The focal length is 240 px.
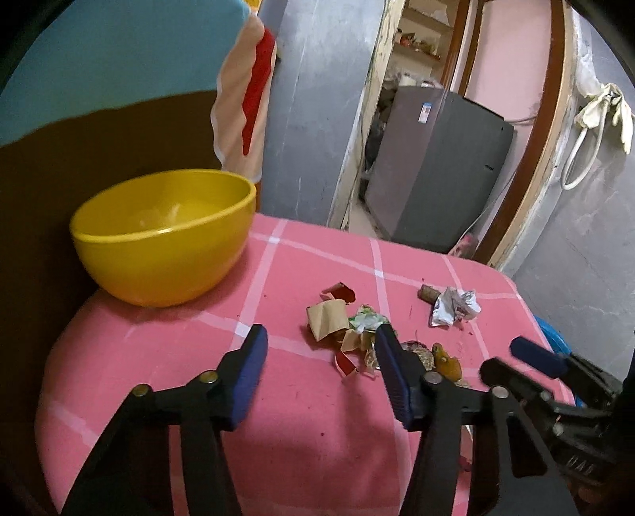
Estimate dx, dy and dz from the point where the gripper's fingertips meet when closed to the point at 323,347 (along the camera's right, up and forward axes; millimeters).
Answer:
(3, -17, 21)

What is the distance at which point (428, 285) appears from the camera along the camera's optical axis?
8.70 inches

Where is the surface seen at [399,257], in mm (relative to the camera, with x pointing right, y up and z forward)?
(91, 11, 264)

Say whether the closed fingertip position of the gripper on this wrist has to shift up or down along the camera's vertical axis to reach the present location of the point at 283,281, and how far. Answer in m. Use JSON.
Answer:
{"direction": "up", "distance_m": 0.024}

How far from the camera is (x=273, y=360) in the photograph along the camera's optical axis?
135mm

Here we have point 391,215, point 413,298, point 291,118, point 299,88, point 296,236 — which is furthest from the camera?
point 391,215

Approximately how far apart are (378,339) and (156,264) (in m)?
0.11

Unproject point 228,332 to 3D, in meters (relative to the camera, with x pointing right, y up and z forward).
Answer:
(-0.055, -0.040, 0.138)

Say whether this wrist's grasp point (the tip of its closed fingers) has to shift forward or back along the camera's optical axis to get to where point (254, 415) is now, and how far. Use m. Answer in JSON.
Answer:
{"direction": "back", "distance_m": 0.025}

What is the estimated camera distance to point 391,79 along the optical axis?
4.040 feet

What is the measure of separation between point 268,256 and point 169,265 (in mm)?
104

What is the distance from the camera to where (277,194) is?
0.61 metres

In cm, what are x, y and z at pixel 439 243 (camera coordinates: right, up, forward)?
(63.5, 12.5, 117.2)

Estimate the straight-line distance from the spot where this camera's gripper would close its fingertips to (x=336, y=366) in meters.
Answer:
0.03

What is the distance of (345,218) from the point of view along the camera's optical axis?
2.254ft

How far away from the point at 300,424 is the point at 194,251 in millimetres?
104

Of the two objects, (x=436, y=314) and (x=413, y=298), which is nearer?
(x=436, y=314)

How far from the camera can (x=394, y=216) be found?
43.98 inches

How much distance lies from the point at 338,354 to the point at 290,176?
0.53 metres

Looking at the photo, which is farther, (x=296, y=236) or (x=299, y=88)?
(x=299, y=88)

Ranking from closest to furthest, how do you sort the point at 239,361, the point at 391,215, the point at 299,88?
the point at 239,361 → the point at 299,88 → the point at 391,215

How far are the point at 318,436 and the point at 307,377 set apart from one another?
0.04 m

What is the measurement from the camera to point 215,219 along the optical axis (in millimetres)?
109

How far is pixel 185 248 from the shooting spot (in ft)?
0.34

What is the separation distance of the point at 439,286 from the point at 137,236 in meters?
0.26

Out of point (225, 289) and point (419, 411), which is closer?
point (419, 411)

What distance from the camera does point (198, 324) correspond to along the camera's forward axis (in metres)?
0.14
